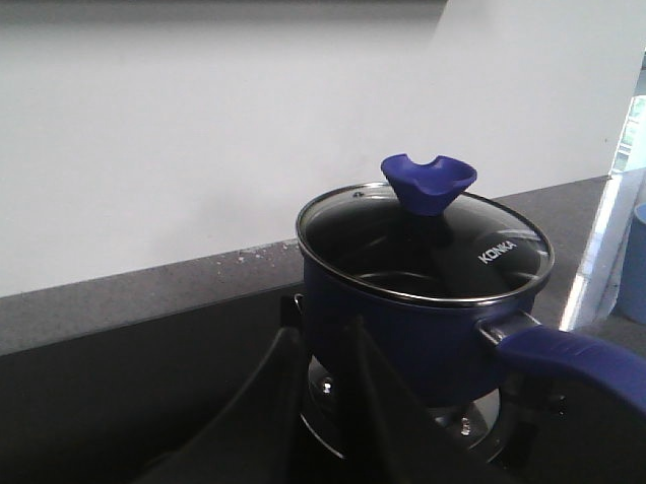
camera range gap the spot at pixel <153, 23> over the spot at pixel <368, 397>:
37.4 cm
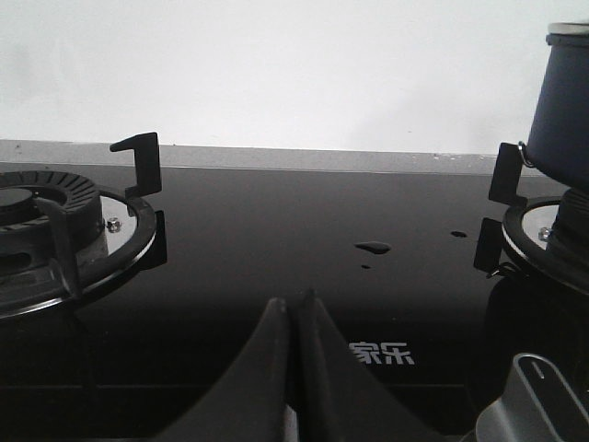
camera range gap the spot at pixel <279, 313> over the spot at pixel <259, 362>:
2.3 cm
